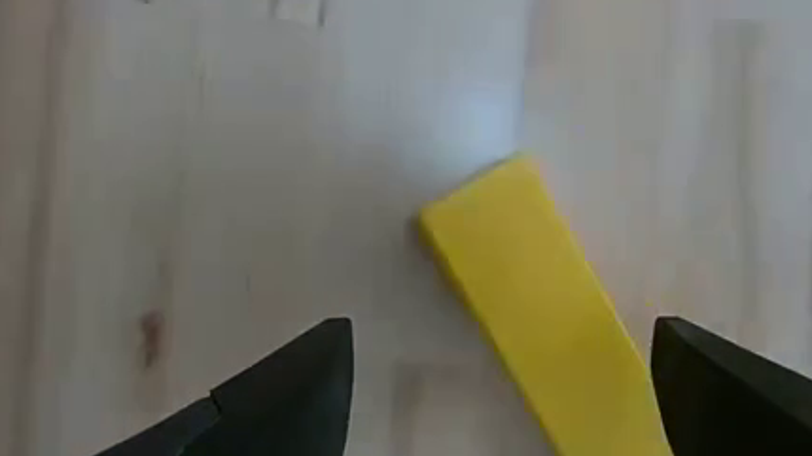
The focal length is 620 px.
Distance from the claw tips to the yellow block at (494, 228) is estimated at 1.1 inches.
